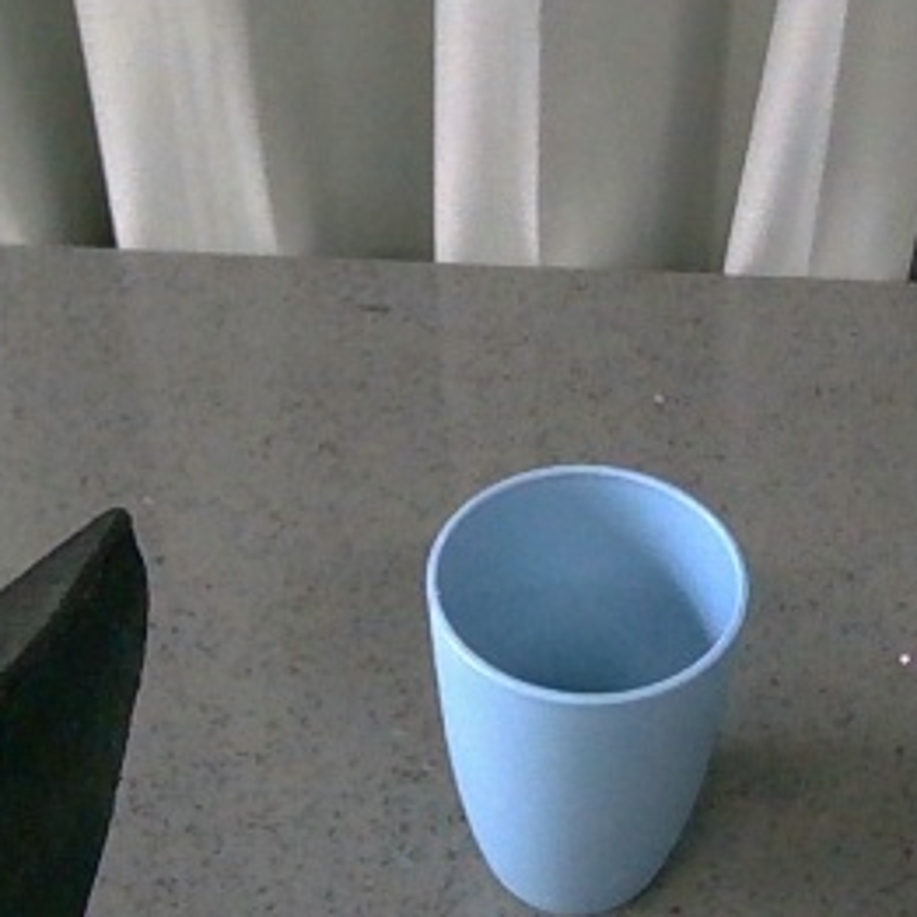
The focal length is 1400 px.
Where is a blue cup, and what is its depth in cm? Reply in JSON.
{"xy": [589, 589], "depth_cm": 38.5}
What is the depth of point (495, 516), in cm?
36.1
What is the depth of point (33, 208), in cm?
65.3
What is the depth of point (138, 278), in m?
0.639
